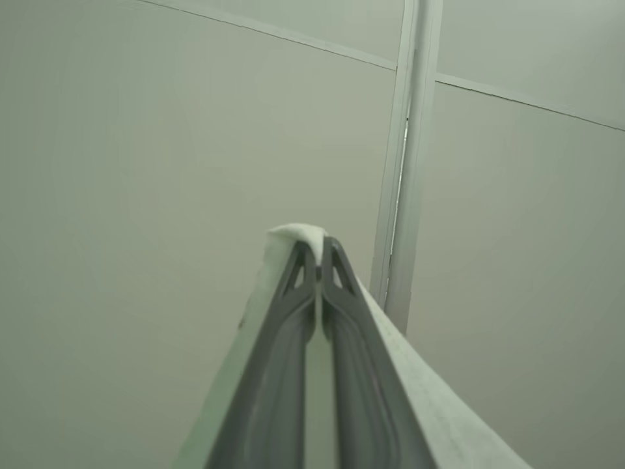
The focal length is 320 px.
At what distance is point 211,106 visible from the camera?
504mm

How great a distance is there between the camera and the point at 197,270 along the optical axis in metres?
0.48

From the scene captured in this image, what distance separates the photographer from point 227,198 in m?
0.50

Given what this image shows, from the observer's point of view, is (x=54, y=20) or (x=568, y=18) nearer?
(x=54, y=20)

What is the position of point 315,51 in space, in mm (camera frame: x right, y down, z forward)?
(5, -318, 539)

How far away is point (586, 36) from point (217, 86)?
28.35 inches

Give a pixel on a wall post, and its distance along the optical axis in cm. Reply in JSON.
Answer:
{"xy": [409, 162], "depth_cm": 55.4}

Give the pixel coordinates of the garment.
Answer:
(430, 403)

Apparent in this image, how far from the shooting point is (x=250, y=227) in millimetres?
498

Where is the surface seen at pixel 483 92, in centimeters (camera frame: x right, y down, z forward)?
(31.8, -26.5, 56.8)

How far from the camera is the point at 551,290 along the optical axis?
22.82 inches

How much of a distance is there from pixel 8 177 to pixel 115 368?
30.7 centimetres

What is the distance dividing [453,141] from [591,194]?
0.952 feet

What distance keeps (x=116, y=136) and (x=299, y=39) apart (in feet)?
1.09

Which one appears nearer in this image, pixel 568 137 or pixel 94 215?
pixel 94 215

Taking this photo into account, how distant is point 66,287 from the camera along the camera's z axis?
0.45 metres

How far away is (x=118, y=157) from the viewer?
473 mm

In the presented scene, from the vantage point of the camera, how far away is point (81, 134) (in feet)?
1.53
